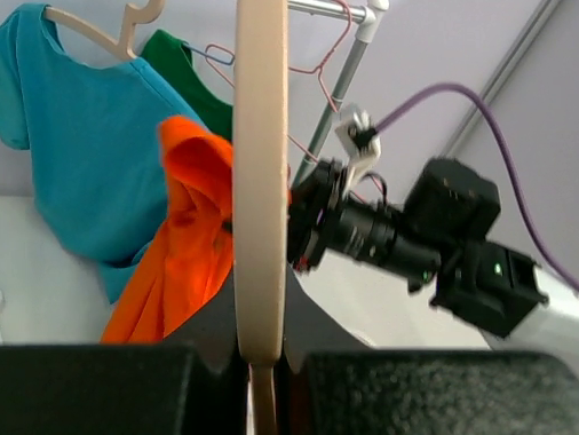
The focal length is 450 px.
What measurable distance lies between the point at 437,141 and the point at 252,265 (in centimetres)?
118.8

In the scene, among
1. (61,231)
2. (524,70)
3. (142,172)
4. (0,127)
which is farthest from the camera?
(524,70)

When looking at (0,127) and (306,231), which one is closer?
(306,231)

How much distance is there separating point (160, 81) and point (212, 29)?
1.006 feet

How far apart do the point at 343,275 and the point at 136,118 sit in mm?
598

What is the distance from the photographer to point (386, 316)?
3.058 ft

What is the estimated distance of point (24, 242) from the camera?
2.499 feet

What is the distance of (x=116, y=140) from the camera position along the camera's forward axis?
56.1 cm

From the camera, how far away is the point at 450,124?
1138 mm

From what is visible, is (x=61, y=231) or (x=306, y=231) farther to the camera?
(x=61, y=231)

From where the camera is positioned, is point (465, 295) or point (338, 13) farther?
point (338, 13)

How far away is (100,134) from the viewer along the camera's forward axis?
1.880 ft

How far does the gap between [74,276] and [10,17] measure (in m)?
0.408

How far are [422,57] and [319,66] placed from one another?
24.0cm

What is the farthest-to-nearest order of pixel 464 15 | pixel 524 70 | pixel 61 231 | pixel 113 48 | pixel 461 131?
pixel 461 131
pixel 524 70
pixel 464 15
pixel 61 231
pixel 113 48

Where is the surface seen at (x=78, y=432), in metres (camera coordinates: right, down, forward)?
(-0.015, 0.015, 0.030)

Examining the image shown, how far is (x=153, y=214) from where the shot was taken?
602mm

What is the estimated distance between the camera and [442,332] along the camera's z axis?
95.6 cm

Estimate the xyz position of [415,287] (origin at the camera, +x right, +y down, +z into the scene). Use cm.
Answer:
(12.2, 6.8, 44.1)

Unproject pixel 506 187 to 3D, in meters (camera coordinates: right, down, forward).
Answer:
(0.507, -0.072, 1.067)

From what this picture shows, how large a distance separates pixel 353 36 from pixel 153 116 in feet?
1.644

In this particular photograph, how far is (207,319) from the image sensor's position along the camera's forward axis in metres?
0.091

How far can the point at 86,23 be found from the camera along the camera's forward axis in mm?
506
